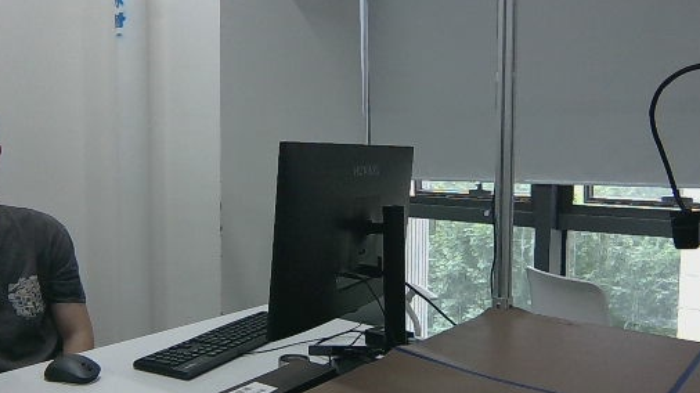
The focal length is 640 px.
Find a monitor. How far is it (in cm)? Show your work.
Pixel: (342, 194)
Endpoints: (336, 318), (344, 144)
Size in pixels = √((344 - 336)² + (318 - 144)²) = 174 px
Real size ≈ 32.3 cm
Distance = focal length · real size / size in pixels = 640 · 32.3 / 174 = 118.8 cm
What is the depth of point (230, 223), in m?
2.416
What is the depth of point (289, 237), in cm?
101.6
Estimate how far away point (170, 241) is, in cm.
254.2
